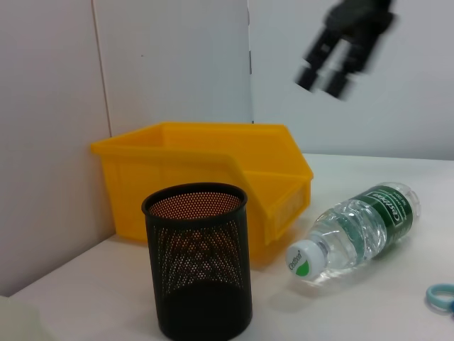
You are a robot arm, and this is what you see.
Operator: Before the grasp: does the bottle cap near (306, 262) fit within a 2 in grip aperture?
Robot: yes
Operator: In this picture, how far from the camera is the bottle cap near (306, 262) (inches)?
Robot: 14.6 in
